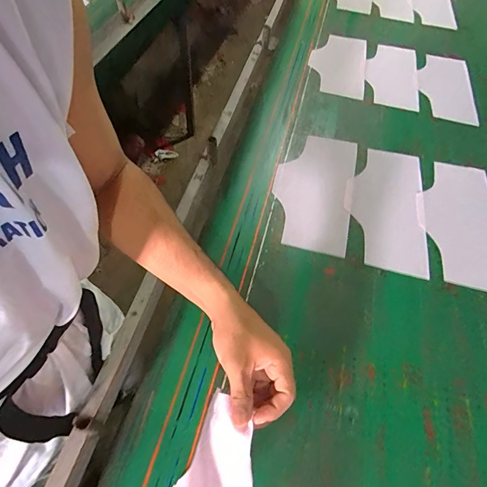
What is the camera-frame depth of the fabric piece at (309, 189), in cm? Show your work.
Edge pixels: (315, 136), (315, 252)
Real size across the view ≈ 25.0 cm
Size in the image = 252 − 136 = 116 px
Focal length ≈ 340 px
Distance from the camera = focal length × real size ÷ size in the image = 340 × 25.0 ÷ 116 = 73.3 cm
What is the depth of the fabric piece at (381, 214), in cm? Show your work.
Edge pixels: (380, 150), (390, 271)
Real size across the view ≈ 25.7 cm
Size in the image = √((390 − 380)² + (271 − 150)²) = 121 px
Distance from the camera = focal length × real size ÷ size in the image = 340 × 25.7 ÷ 121 = 72.2 cm
